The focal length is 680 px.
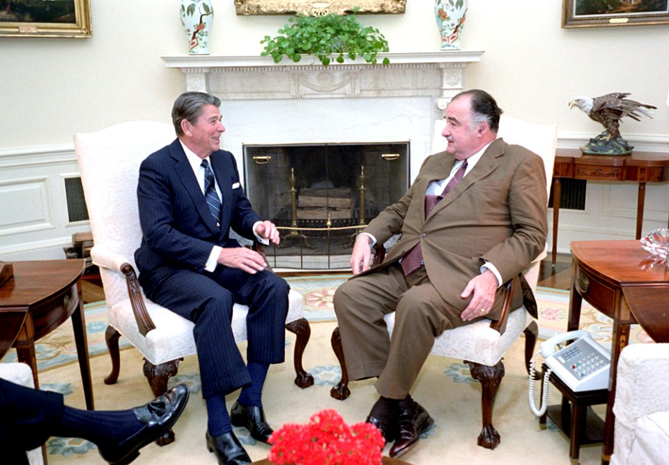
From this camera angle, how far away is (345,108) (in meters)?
5.18

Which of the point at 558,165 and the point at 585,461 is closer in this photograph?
the point at 585,461

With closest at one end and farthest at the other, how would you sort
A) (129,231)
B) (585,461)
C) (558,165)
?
(585,461)
(129,231)
(558,165)

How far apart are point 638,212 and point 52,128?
408 centimetres

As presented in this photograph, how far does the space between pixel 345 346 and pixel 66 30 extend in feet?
11.2

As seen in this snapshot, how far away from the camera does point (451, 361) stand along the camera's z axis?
330 cm

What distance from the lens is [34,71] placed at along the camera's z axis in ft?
15.7

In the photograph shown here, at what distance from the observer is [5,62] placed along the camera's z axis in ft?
15.3

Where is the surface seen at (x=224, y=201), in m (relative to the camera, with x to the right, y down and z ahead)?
(-0.47, -0.13, 2.91)

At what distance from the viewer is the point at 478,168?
2.73 metres

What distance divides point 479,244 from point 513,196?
23 cm

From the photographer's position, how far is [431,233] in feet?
9.05

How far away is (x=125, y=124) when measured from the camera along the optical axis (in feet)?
9.97

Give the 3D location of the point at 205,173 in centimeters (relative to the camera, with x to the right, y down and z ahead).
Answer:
(-55, -25, 291)

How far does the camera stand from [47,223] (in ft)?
16.2

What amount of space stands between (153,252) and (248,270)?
16.6 inches

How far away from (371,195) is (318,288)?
52.1 inches

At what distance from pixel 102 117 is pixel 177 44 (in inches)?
30.9

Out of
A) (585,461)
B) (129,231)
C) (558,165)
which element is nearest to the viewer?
(585,461)

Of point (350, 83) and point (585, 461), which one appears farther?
point (350, 83)

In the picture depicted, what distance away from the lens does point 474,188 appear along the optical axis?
2699 mm

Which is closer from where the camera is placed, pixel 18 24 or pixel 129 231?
pixel 129 231

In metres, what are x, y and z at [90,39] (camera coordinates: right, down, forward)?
(-1.77, -1.40, 4.92)
